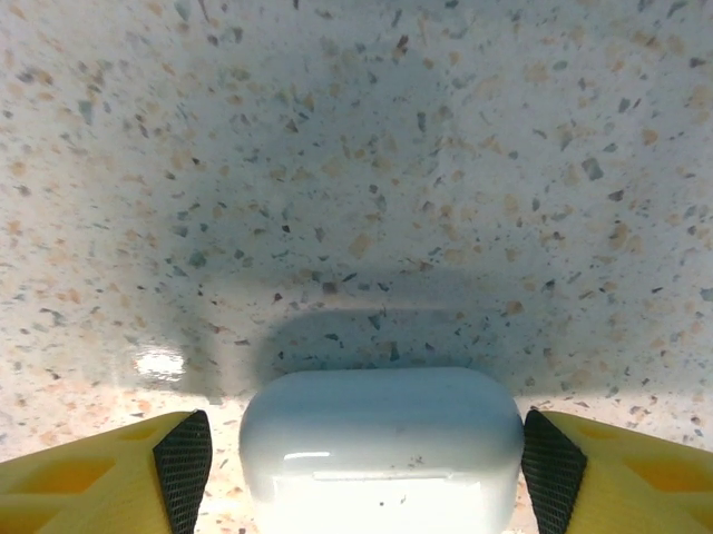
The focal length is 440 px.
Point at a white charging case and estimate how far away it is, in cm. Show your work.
Location: (374, 451)
Opposite edges: (240, 451), (521, 451)
Size in the image = 521 − 240 = 281 px
Real size ≈ 5.7 cm
Distance = focal length × real size / size in the image = 440 × 5.7 / 281 = 8.9 cm
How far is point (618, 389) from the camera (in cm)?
10.2
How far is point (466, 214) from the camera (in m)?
0.090
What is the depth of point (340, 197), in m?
0.089
